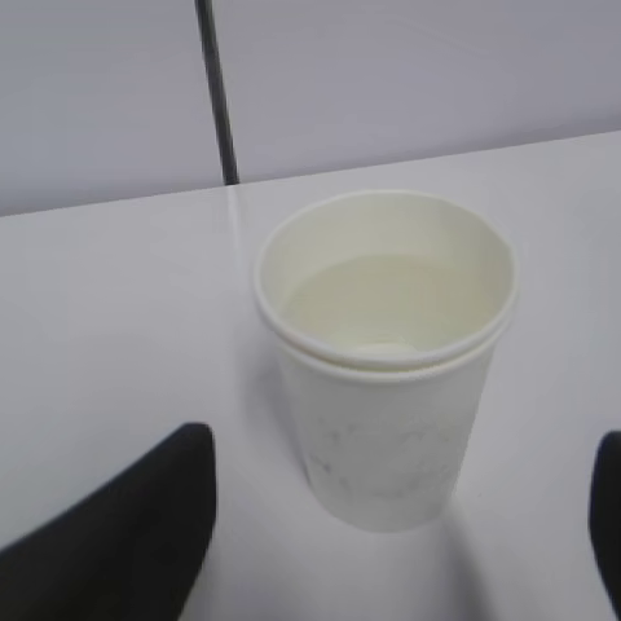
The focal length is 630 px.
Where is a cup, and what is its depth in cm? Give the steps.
Pixel: (386, 287)
Endpoints: (315, 493), (415, 193)
Apparent span = sqrt((415 - 315)**2 + (493 - 193)**2) = 316 px
Physical span ~ 10.0 cm
Depth = focal length * physical span / apparent span = 630 * 10.0 / 316 = 19.9 cm
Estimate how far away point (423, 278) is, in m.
0.21
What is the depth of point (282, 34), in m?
0.34
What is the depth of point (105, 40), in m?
0.31
